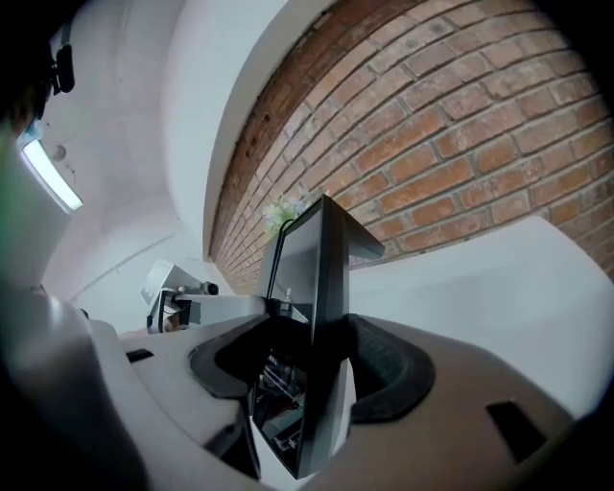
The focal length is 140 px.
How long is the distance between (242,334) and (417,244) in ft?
1.367

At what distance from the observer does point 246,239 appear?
3.120ft

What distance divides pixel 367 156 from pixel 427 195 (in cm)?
16.7

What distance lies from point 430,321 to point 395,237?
9.30 inches

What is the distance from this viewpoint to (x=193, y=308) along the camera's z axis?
0.361ft

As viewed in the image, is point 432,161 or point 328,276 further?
point 432,161

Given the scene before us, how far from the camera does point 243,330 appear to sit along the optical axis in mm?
70

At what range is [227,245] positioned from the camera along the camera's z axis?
1310 mm

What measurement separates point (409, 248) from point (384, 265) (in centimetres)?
9.0

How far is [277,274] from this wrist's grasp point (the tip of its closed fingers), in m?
0.036

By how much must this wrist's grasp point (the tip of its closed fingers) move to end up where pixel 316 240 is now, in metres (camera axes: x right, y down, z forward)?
(0.013, -0.057, -0.007)

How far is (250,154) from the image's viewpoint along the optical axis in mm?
550

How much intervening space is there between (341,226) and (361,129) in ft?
1.109

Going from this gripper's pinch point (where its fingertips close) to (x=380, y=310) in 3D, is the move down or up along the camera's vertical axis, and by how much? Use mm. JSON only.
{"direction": "down", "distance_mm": 80}

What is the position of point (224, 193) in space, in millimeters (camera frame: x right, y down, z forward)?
(-562, -351, 867)

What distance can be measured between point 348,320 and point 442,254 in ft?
1.147

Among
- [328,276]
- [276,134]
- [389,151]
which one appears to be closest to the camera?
[328,276]

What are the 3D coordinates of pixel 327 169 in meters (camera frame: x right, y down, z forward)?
(0.058, -0.221, 0.391)

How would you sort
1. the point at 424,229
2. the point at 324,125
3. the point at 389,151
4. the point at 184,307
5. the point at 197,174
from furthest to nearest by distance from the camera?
the point at 197,174
the point at 324,125
the point at 424,229
the point at 389,151
the point at 184,307

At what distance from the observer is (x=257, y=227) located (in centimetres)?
78.0

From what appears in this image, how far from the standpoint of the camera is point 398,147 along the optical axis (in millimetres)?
257

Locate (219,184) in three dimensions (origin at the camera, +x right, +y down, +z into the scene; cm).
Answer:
(-51.1, -35.2, 72.9)

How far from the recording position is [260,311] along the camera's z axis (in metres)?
0.109

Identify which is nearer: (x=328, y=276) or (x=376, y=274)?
(x=328, y=276)

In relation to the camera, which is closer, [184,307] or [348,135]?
[184,307]

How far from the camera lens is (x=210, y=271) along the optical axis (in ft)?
7.307

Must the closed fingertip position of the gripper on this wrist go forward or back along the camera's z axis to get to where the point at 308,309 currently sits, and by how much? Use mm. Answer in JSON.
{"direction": "back", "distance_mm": 20}
